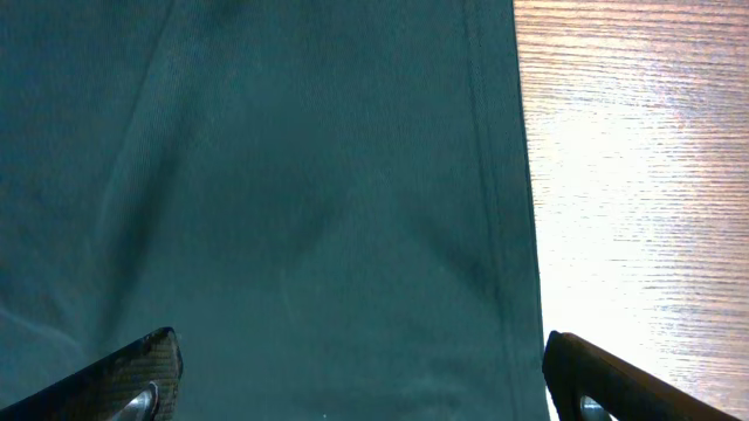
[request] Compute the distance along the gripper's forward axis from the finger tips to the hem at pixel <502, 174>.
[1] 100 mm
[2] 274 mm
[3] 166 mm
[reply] [1]
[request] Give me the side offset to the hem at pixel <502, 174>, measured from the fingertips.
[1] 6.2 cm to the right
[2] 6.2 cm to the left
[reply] [1]
